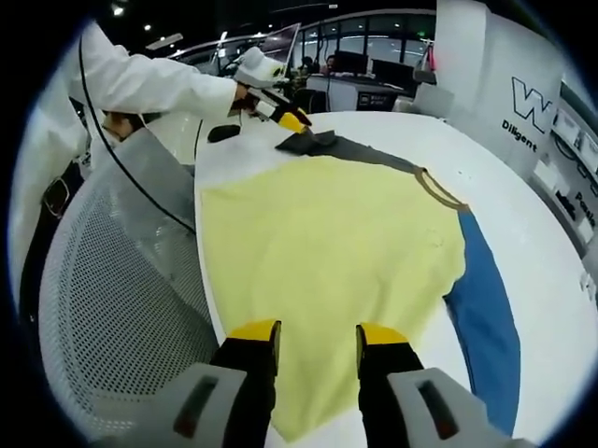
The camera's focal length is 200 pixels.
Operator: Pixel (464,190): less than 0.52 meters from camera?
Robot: yes
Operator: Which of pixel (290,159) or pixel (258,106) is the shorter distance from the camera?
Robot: pixel (258,106)
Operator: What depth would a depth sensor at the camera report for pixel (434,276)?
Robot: 0.199 meters
